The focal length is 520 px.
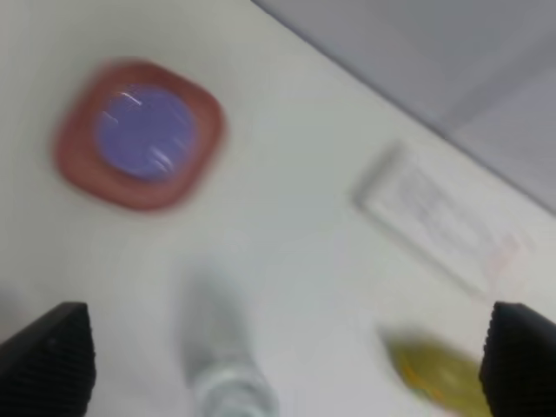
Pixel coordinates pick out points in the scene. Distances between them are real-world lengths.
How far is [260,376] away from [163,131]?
228 millimetres

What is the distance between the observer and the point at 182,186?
0.470 m

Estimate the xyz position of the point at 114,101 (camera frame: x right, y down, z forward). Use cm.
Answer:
(-14.6, -10.0, 47.6)

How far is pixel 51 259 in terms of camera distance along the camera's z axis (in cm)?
44.5

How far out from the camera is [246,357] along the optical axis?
1.483 feet

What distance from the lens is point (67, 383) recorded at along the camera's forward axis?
10.5 cm

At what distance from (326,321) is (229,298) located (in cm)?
8.9

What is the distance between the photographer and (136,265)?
454 millimetres

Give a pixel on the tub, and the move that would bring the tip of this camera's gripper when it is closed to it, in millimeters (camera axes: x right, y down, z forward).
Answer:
(146,133), offset (-117, -99, 335)

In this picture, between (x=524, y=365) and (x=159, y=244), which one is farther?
(x=159, y=244)

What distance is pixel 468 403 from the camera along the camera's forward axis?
0.434 metres

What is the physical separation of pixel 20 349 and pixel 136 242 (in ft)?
1.225

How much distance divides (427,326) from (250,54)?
30.7 centimetres

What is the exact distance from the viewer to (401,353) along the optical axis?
0.456 meters

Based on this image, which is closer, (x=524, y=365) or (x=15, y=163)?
(x=524, y=365)

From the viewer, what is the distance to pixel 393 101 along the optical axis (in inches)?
20.52

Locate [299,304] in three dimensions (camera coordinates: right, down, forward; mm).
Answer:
(21, 83, 468)
